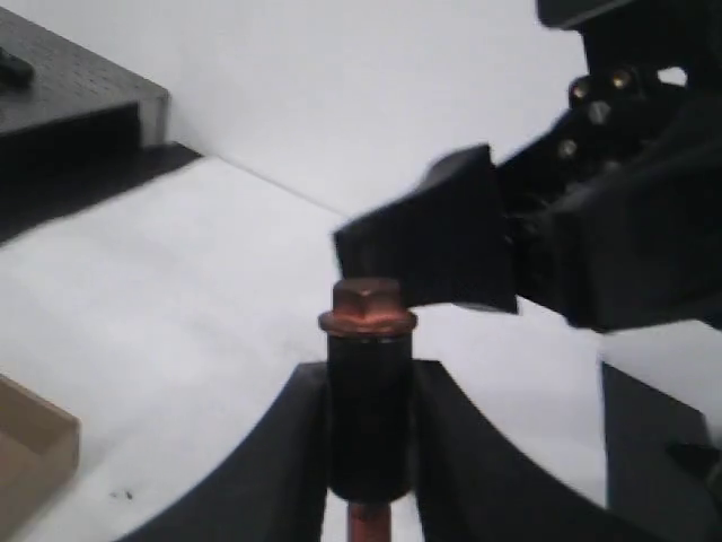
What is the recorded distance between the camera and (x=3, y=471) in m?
0.344

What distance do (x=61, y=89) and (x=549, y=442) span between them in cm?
66.8

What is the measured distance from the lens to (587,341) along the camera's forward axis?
692 mm

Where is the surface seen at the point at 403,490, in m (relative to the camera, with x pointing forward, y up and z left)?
(0.110, -0.048, -0.008)

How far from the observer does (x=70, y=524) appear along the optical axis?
34.7cm

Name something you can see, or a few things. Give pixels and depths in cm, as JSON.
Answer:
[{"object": "short black cylindrical sleeve", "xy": [368, 425], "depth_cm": 10.7}, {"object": "copper-coloured hex-head bolt", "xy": [366, 311], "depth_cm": 10.8}]

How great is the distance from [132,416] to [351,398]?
0.370 meters

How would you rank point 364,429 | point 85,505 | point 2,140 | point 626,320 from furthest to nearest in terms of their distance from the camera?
point 2,140
point 85,505
point 626,320
point 364,429

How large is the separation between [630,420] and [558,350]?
0.103 metres

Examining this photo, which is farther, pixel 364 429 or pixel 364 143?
pixel 364 143

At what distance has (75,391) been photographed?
1.386ft

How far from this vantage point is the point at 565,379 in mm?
615

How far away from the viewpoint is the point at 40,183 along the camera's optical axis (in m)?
0.614

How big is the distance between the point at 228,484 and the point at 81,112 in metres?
0.675

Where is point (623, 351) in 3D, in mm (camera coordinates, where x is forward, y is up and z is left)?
(663, -124, -309)

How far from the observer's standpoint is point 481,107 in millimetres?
618

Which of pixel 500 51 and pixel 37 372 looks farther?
pixel 500 51

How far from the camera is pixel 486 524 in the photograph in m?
0.063
